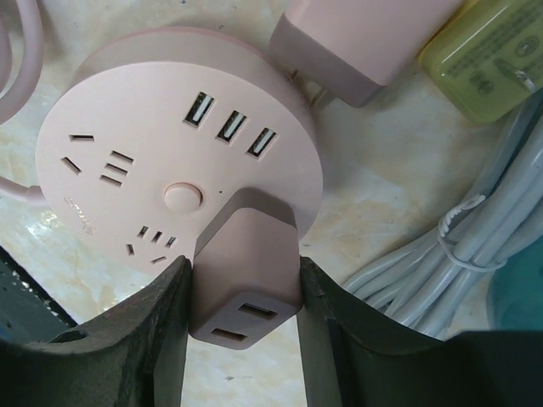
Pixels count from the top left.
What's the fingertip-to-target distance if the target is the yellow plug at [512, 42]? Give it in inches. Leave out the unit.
4.3
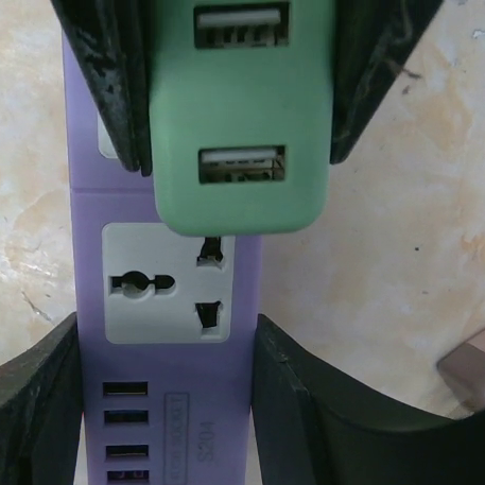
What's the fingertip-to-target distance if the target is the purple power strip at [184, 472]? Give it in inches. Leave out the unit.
1.8
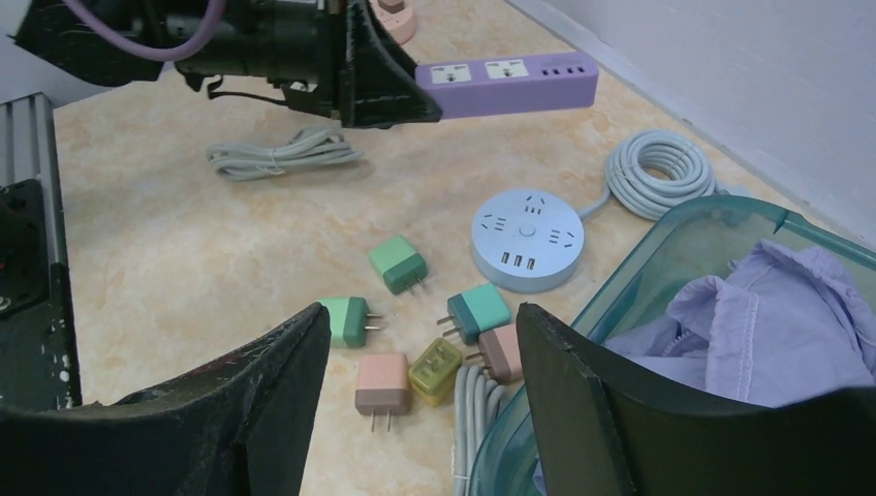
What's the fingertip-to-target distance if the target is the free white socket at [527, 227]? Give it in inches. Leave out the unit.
11.9
